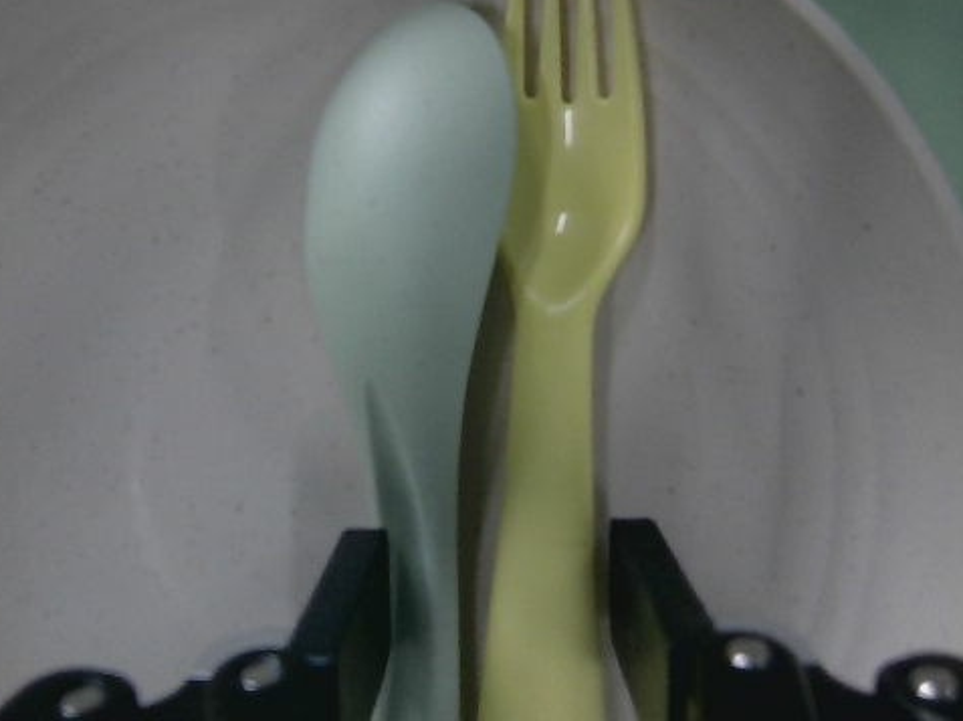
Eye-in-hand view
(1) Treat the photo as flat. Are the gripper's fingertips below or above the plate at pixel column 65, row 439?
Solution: below
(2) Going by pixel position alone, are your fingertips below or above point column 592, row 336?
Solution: below
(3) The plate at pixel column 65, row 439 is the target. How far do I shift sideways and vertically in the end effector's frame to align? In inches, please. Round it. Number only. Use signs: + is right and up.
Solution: [-3, 1]
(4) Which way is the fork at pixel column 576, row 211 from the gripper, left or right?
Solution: right
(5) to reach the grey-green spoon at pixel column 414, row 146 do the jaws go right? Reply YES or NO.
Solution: NO
